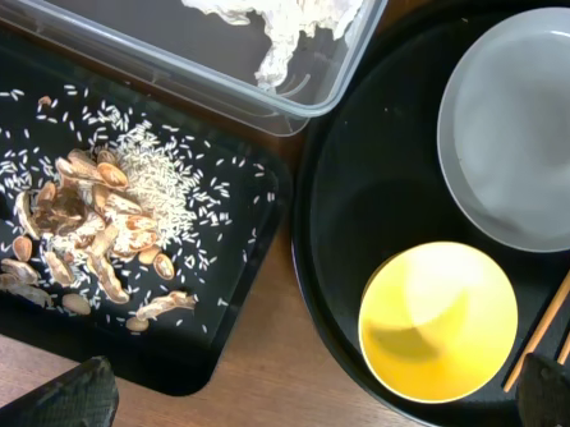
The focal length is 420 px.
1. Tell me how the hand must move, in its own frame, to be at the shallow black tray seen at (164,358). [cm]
12.3 cm to the left, 16.0 cm down, 17.6 cm forward
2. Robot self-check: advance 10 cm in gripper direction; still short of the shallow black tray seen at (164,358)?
Yep
